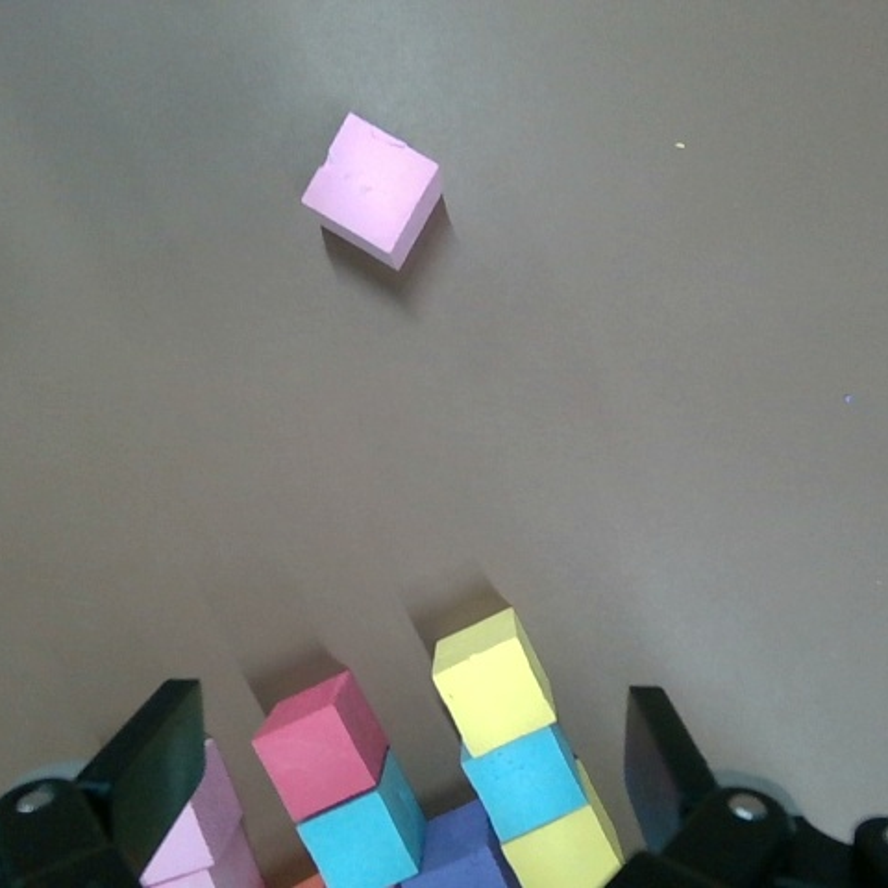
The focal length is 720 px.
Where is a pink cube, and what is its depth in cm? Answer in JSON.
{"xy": [206, 824], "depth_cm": 46.1}
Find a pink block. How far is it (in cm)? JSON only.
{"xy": [374, 193], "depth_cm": 42.3}
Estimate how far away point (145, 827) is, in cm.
12.4
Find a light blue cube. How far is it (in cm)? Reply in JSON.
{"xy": [526, 785], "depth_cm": 44.5}
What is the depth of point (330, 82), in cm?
47.7
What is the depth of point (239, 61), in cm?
47.8
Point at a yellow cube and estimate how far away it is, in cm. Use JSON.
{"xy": [489, 676], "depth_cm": 43.7}
